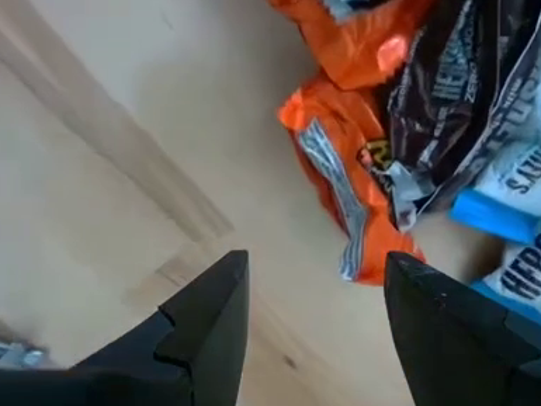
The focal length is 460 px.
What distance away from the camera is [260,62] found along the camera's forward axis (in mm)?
149

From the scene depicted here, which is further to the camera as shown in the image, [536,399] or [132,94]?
[132,94]

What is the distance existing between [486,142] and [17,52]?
0.15 metres

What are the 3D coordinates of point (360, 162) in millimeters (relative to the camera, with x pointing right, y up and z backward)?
(28, 12, -139)

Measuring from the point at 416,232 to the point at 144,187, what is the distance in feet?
0.33

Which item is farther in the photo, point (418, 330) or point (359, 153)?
point (359, 153)

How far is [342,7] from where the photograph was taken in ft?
0.36

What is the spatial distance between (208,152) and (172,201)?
0.076ft

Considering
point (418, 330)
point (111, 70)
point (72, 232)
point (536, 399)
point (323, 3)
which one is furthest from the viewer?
point (72, 232)

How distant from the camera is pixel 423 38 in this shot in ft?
0.42

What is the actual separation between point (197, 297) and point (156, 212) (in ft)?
0.30

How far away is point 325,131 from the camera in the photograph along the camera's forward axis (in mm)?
138

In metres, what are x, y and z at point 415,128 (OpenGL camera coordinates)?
(0.043, 0.022, -0.134)

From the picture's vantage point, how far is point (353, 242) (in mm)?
149

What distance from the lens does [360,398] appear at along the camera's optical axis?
19.9 centimetres

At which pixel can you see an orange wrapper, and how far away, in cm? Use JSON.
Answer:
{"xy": [339, 180], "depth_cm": 14.4}

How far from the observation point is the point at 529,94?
0.13 metres

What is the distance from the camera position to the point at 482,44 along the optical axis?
12.4cm
